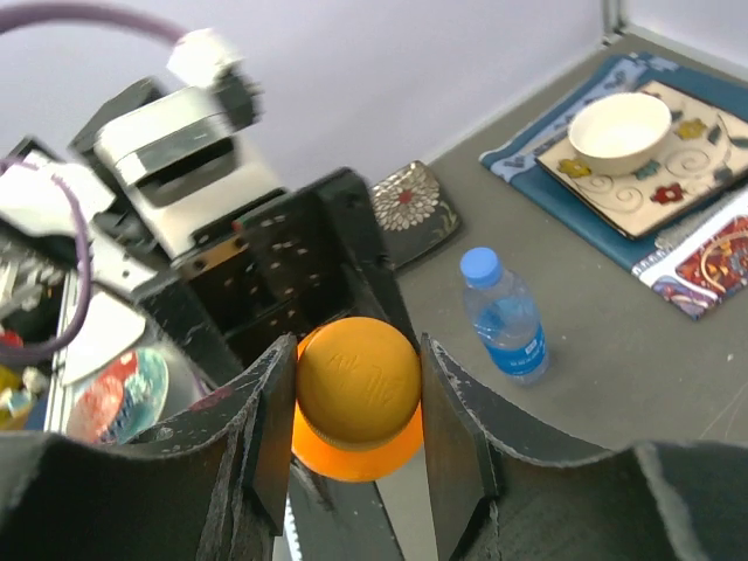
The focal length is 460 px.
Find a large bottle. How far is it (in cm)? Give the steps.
Location: (499, 304)
Edges: (476, 329), (533, 300)
Apparent size = √((533 - 476)² + (329 - 300)²) = 64 px
Real size ≈ 6.1 cm
Distance = focal length × real size / apparent size = 460 × 6.1 / 64 = 43.8 cm
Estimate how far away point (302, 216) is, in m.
0.211
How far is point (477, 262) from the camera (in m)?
0.389
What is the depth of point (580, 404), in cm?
50.2
